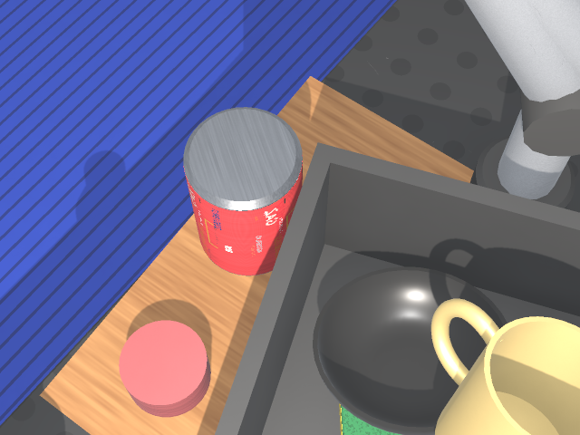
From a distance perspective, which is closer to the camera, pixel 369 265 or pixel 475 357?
pixel 475 357

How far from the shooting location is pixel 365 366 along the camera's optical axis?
22.47 inches

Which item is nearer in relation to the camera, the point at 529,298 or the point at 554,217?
the point at 554,217

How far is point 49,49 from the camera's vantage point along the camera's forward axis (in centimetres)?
156.3

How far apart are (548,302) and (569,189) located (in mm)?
80

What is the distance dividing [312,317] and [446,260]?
3.91 inches

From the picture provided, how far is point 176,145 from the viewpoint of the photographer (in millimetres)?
1476

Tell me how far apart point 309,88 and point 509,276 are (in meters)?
0.22

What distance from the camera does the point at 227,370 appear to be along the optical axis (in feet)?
1.99

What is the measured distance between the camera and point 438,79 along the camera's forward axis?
710 millimetres

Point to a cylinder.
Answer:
(165,368)

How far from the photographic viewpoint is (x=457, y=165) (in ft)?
2.21

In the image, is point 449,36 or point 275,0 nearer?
point 449,36

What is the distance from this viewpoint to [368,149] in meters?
0.68

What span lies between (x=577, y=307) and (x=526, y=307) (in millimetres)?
34

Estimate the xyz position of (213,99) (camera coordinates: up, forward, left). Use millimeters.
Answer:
(200, 1515, 129)

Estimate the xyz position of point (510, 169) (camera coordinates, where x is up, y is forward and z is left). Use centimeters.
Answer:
(3.3, 60.5, -14.9)

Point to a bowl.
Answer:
(395, 346)

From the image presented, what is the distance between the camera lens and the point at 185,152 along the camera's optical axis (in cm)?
55.7
